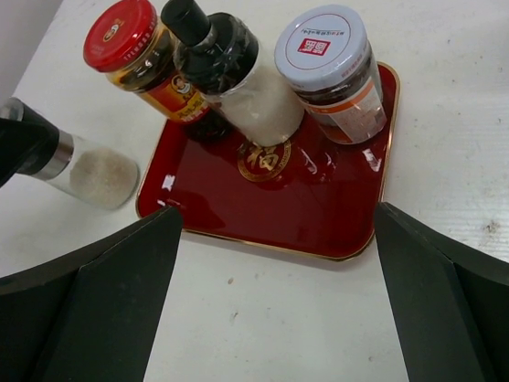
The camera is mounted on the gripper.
what is distance of the red-capped jar near (129,46) to the camera
Use cm.
24.9 centimeters
what is distance of the red tray to the camera
Use cm.
29.9 centimeters
what is distance of the tall bottle near (218,57) to the camera
Use cm.
24.1 centimeters
